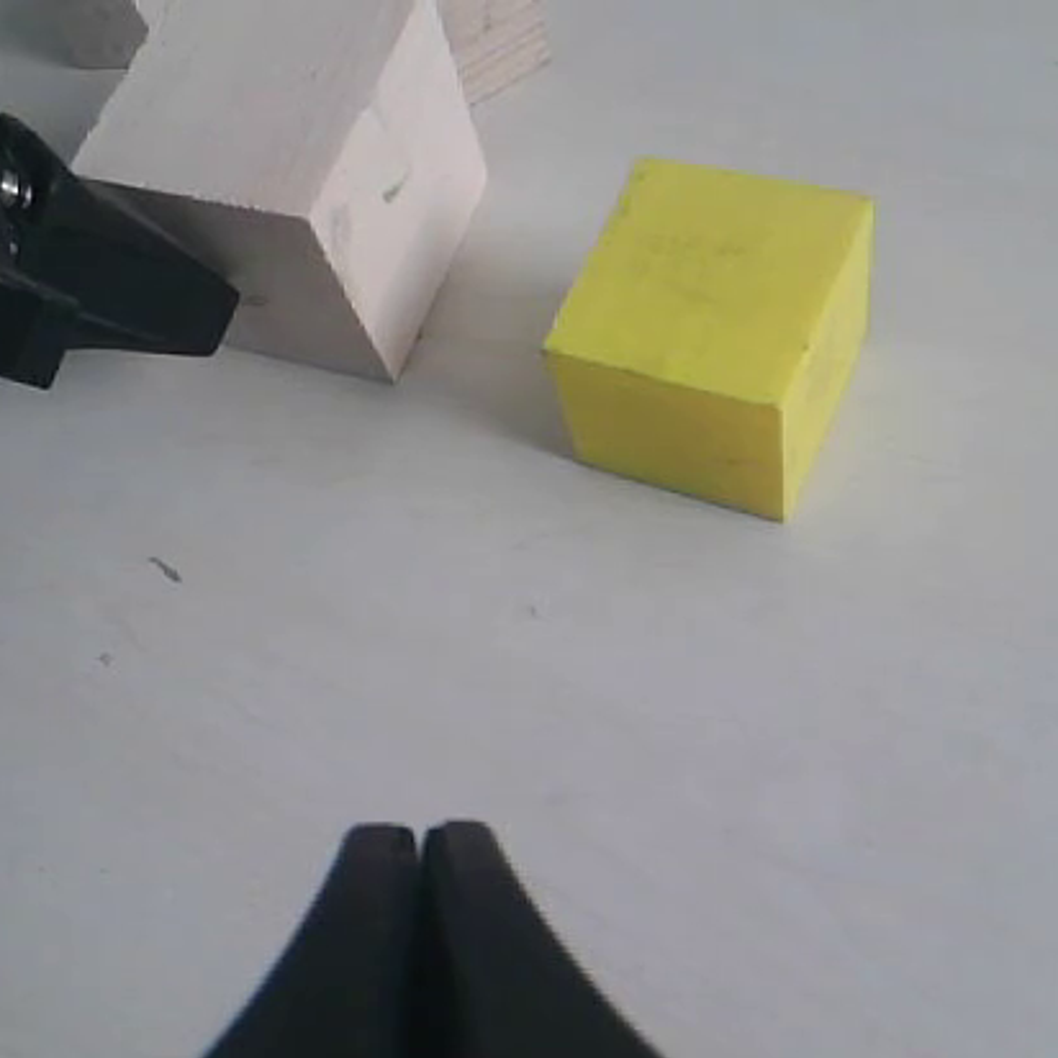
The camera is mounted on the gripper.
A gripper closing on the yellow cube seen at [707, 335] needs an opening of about 7.5 centimeters.
